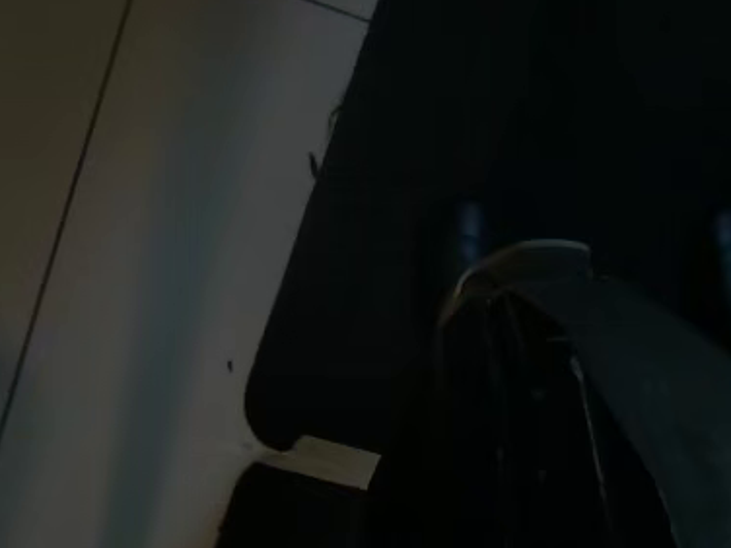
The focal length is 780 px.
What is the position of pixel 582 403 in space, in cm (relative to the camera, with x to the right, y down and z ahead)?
(2.6, 1.6, 9.1)

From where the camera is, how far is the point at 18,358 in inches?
24.31

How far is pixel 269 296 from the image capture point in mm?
609

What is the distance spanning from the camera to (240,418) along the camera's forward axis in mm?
621

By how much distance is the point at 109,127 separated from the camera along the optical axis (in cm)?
60.2

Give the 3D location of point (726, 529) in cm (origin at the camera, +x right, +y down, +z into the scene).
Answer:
(3.8, 2.7, 7.8)

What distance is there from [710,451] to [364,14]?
54.5 cm

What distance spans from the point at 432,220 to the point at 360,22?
0.159 meters

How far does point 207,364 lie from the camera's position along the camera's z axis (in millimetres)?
614

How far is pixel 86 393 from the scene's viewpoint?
24.41 inches

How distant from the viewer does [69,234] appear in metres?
0.611

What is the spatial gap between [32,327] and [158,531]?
185 mm

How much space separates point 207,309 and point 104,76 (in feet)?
0.623

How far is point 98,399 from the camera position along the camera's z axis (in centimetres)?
62.0

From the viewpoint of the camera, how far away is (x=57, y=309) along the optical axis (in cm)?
61.5

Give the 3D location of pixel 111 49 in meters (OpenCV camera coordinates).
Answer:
(-0.187, -0.167, 0.597)
